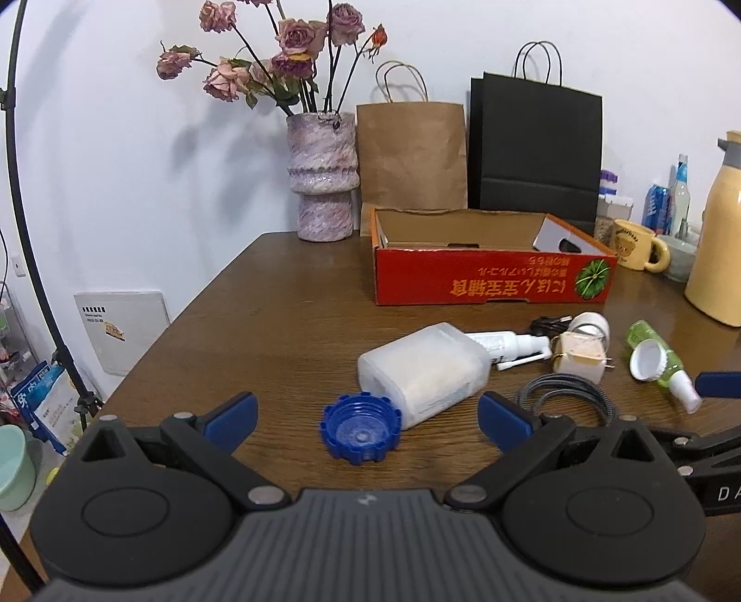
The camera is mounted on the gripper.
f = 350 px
**How wide should I open the fingers to get around the blue ribbed cap at column 361, row 427? In inches, please. Roughly is fine. Spell it out.**
Two inches.

**The red cardboard box at column 464, row 255 and the black paper bag at column 541, row 132: distance? In inches, please. Roughly is fine. Spell it out.**
Fourteen inches.

